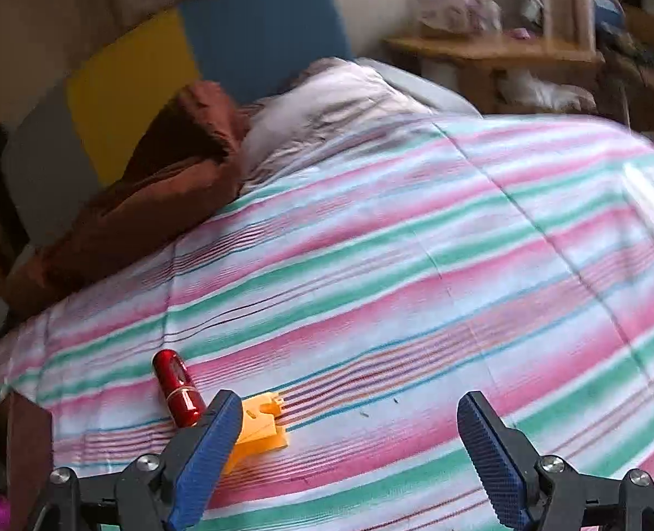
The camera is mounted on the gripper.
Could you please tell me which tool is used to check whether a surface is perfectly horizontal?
A spirit level

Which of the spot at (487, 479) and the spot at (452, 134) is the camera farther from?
The spot at (452, 134).

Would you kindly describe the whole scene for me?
The photo shows a bed with a colourful striped cover, with a small shiny red object and a yellow-orange plastic piece lying on it near the gripper. Crumpled fabric and a pale pillow rest by a headboard with yellow, blue and grey sections. A wooden table with some items on it stands in the background.

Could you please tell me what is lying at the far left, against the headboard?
It is a crumpled piece of reddish-brown fabric, possibly a blanket or a pillow.

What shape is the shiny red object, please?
Roughly cylindrical

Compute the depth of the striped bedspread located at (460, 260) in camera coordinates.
23.6 centimetres.

